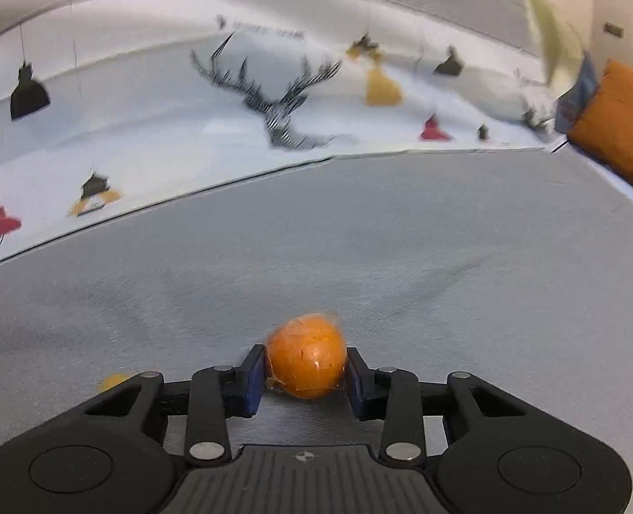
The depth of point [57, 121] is 27 centimetres.
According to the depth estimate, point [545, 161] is 49 centimetres from the camera.
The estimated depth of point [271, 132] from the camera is 39 centimetres.
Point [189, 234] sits 24 centimetres from the camera.
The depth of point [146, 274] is 21 centimetres.
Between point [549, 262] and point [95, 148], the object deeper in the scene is point [95, 148].
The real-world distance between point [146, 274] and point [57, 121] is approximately 25 centimetres.
